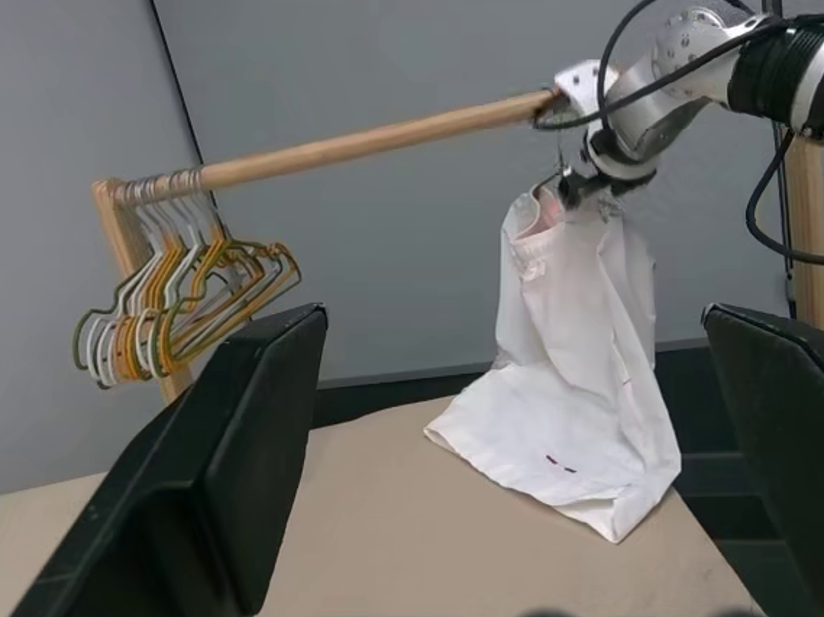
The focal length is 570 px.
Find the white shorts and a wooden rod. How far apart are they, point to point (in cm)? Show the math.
White shorts: at (577, 364), depth ≈ 57.4 cm
Wooden rod: at (361, 139), depth ≈ 62.5 cm
Difference across the image ≈ 32.9 cm
Depth difference = 62.5 − 57.4 = 5.1 cm
Distance = √(difference across the image² + depth difference²) = √(32.9² + 5.1²) = 33.3 cm
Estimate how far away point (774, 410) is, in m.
0.082
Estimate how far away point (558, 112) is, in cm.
59.4
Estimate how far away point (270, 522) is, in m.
0.075
